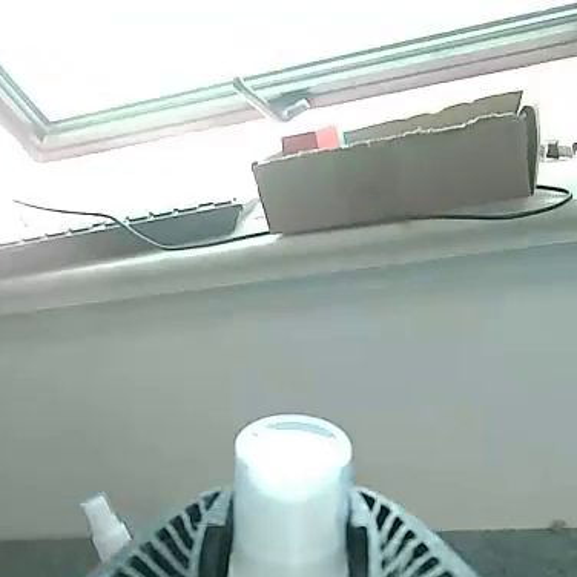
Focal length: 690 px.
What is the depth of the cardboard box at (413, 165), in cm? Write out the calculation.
Real span ≈ 18.1 cm
Opposite edges: (260, 196), (538, 140)
Span in pixels = √((538 − 260)² + (196 − 140)²) = 284 px
Distance from the camera = focal length × real span ÷ span in pixels = 690 × 18.1 ÷ 284 = 44.0 cm
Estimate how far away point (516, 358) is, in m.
0.504
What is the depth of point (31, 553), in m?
0.683
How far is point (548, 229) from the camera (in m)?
0.433
